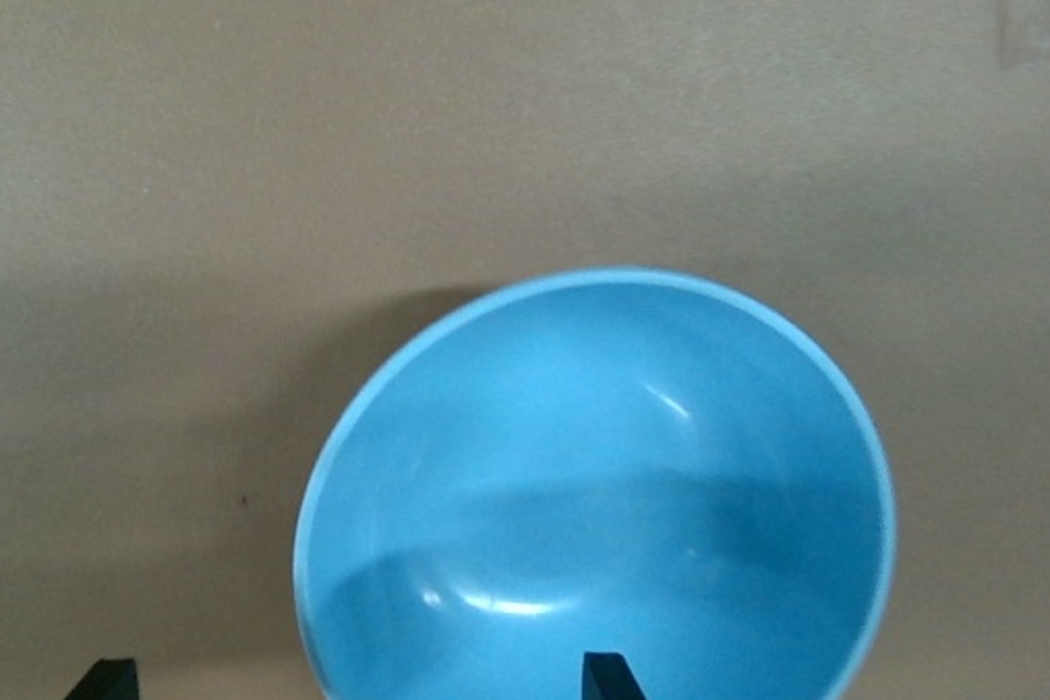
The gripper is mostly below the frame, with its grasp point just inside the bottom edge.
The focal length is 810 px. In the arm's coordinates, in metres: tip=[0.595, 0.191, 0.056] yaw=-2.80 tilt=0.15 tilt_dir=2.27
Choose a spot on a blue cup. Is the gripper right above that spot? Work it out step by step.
Blue cup: pixel (611, 458)
Going straight down, the gripper lands at: (365, 601)
Error right in the picture ~ 0.068 m
Error up in the picture ~ 0.025 m
Picture right, in the arm's axes = (cos(yaw), sin(yaw)) = (cos(-2.80), sin(-2.80)) = (-0.942, -0.335)
Picture up, in the arm's axes = (-sin(yaw), cos(yaw)) = (0.335, -0.942)
Move = error right * picture right + error up * picture up = 0.068 * (-0.942, -0.335) + 0.025 * (0.335, -0.942) = (-0.056, -0.046) m
Target = tip + move = (0.595, 0.191) + (-0.056, -0.046) = (0.539, 0.145) m
Distance to move = sqrt((-0.056)**2 + (-0.046)**2) = 0.072 m
Lined up (within 0.02 m)? 0.072 >= 0.02, so no
